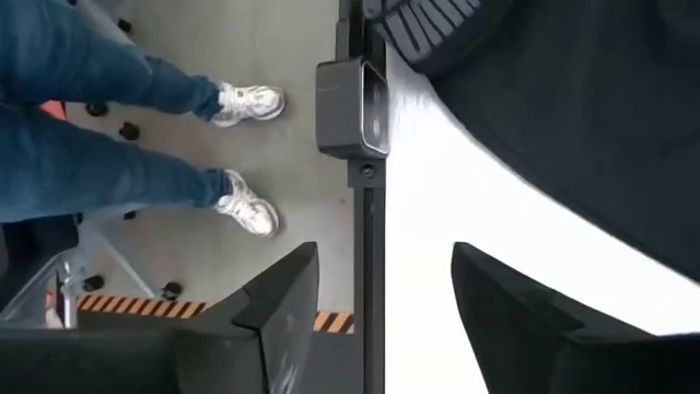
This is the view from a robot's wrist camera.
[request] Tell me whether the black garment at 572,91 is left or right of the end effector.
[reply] right
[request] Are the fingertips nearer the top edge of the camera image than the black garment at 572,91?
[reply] no
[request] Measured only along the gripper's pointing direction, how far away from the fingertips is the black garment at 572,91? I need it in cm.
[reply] 9.6 centimetres
